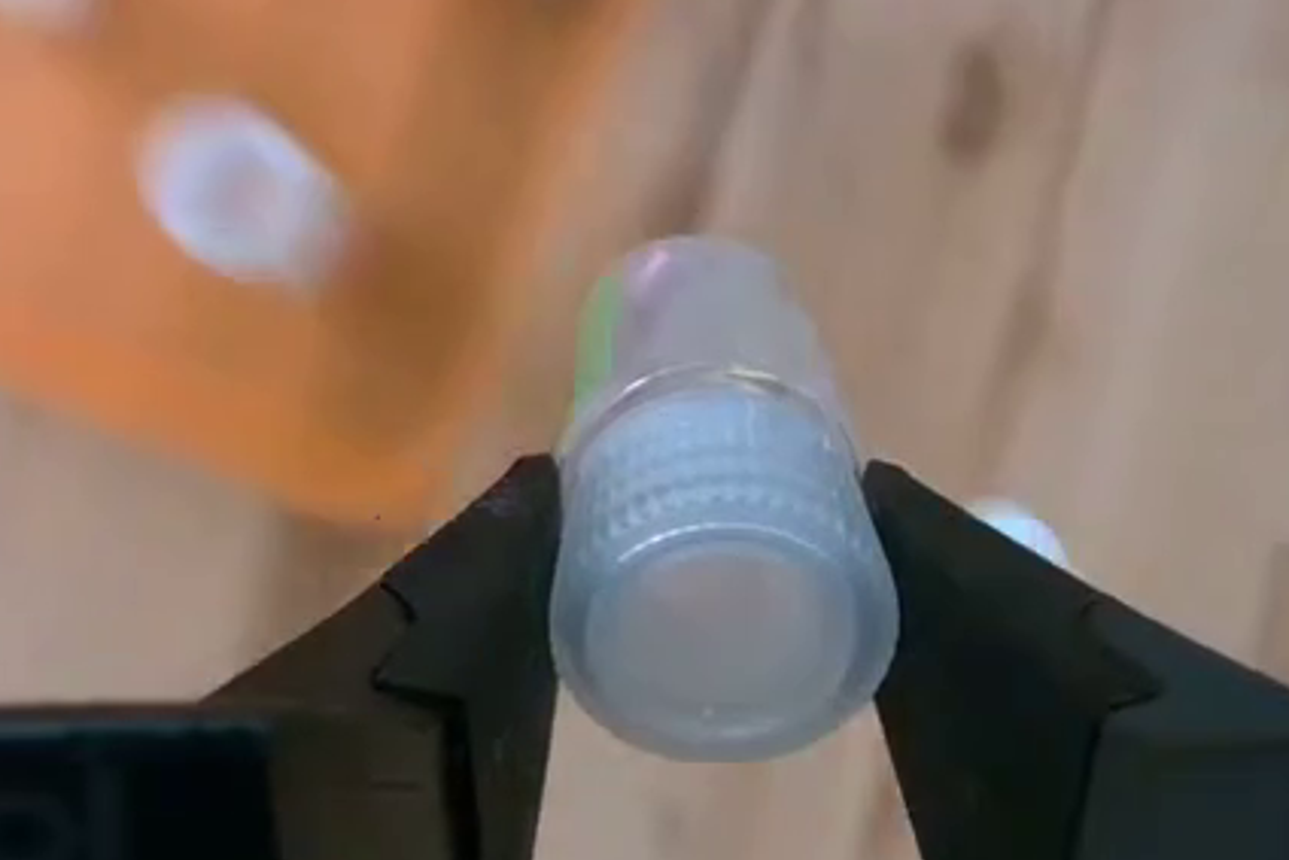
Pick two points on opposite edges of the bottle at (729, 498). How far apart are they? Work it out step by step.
Real size ≈ 2.7 cm
Edges: (563, 498), (861, 498)
Size in pixels = 861 - 563 = 298 px
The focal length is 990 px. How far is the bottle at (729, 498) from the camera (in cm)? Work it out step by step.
Depth = focal length · real size / size in pixels = 990 · 2.7 / 298 = 9.0 cm
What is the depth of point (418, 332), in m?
0.26
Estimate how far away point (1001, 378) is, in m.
0.28
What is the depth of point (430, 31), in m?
0.27
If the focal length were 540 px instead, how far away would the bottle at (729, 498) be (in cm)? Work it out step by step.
Depth = focal length · real size / size in pixels = 540 · 2.7 / 298 = 4.9 cm
